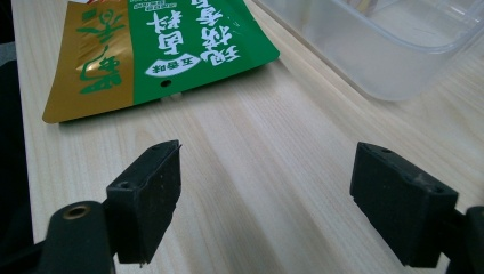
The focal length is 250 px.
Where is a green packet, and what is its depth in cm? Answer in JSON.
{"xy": [146, 49], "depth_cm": 19.5}
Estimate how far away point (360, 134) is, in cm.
15.5
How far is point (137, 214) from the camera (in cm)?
6.4
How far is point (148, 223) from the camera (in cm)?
6.9
